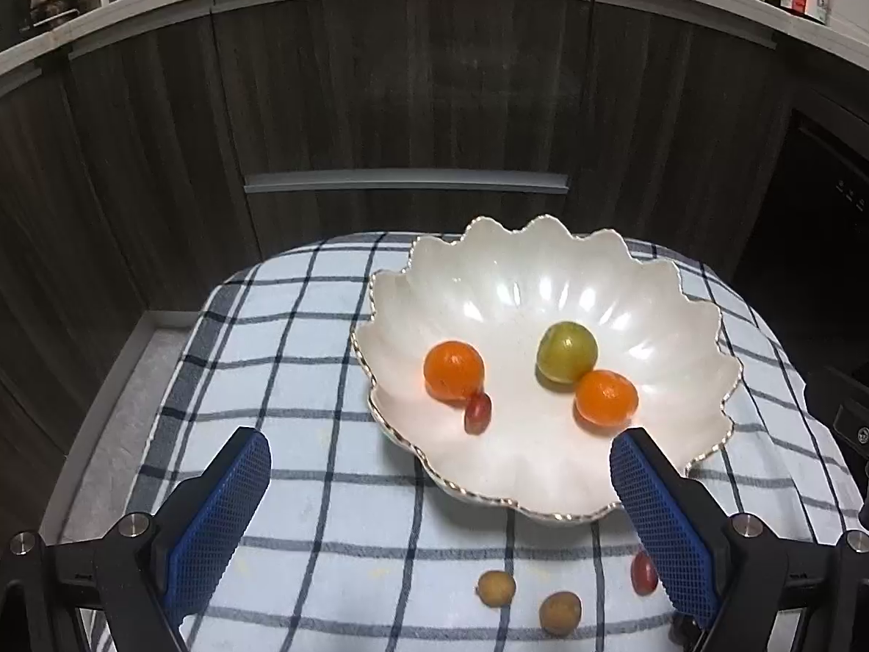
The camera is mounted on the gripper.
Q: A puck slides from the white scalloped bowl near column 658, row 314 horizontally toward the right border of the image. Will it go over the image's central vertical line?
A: No.
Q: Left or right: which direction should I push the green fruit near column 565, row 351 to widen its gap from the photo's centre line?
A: Right.
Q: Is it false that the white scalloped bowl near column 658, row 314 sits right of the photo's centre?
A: No.
